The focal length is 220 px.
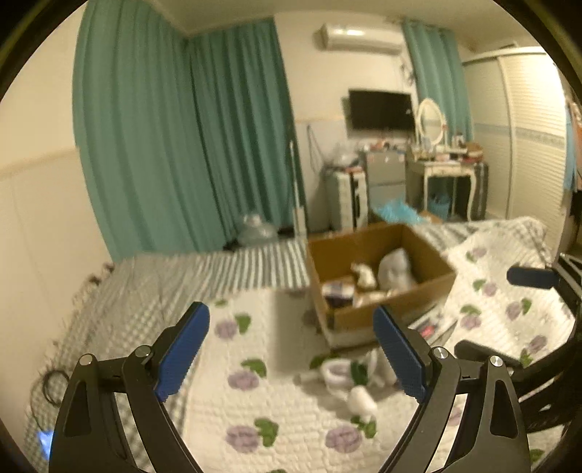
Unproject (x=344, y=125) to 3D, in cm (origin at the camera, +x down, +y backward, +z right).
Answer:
(-118.0, -195.5, 55.7)

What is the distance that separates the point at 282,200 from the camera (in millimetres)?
2329

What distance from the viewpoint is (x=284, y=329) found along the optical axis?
0.376m

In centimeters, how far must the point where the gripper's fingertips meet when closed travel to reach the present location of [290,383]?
23.3

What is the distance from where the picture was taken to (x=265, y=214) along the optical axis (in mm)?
2383

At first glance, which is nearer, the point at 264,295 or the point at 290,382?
the point at 290,382

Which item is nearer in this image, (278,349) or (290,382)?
(290,382)

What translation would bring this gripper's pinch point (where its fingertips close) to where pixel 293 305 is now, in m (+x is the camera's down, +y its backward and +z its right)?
(0.083, -0.292, 0.011)

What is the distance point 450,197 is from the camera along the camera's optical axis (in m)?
2.114

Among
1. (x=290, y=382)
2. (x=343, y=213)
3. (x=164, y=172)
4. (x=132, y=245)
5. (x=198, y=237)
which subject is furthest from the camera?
(x=343, y=213)

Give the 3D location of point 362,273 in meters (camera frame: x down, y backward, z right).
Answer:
(0.058, -0.444, 0.153)

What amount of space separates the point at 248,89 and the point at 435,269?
2242mm

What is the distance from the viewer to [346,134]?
78.31 inches

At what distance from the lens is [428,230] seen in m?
0.594

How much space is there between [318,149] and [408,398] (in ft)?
7.143

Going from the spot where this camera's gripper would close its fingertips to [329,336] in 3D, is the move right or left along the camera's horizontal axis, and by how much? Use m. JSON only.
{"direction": "right", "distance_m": 0.059}

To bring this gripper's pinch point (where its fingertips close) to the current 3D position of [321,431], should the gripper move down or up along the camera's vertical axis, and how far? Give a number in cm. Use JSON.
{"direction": "down", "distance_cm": 20.7}

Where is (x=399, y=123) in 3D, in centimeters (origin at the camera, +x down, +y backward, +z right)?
(-126.0, -188.5, 116.2)

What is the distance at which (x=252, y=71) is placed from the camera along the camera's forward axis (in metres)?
1.739

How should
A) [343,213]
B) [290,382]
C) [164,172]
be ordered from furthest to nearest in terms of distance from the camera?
[343,213], [164,172], [290,382]

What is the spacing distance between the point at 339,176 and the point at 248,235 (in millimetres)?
883

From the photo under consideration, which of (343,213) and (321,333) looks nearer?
(321,333)

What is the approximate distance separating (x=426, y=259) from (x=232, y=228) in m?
2.194

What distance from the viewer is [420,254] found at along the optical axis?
382mm

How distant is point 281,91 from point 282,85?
6.9 centimetres

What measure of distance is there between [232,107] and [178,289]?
2049 mm

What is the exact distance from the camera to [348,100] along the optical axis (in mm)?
1849
